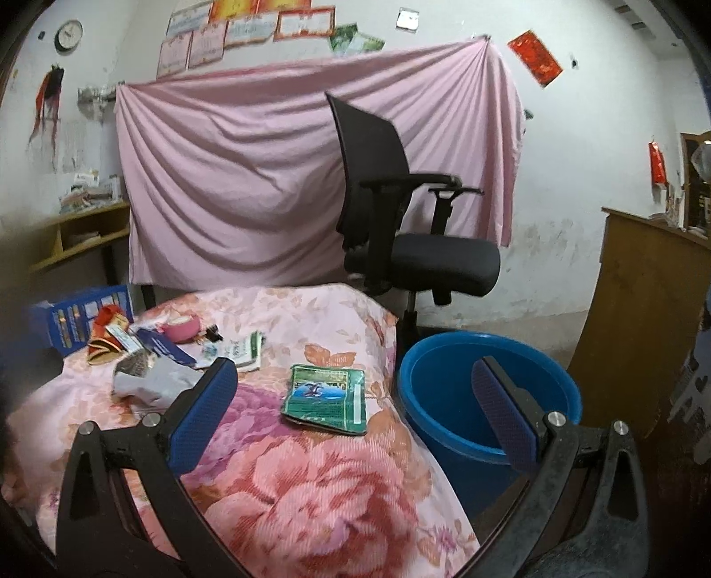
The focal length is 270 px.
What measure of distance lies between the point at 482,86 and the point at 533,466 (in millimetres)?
1418

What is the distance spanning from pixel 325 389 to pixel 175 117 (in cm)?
131.1

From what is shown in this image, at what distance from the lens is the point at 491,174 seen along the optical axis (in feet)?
3.365

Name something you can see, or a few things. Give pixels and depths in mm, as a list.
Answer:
- green packet [326, 398]: 211 mm
- pink floral quilt [337, 479]: 146 mm
- blue bucket [444, 408]: 432 mm

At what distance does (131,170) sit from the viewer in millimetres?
890

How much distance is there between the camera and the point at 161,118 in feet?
2.837

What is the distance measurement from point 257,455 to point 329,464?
5.3 cm

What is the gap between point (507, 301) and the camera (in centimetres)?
134.2

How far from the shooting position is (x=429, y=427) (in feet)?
0.785

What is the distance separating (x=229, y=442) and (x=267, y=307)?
0.232 meters

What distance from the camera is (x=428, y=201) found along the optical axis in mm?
1103

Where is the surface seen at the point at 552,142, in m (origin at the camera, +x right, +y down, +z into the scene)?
(1.109, -0.777, 1.038)

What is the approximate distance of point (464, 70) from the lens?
0.904m

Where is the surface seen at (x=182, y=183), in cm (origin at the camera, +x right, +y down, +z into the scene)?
(-73.2, -43.8, 97.3)

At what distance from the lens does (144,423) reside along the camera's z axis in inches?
2.24

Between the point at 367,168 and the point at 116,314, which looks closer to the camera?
the point at 116,314

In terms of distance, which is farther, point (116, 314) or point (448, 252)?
point (448, 252)

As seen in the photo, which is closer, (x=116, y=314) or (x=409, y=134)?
(x=116, y=314)
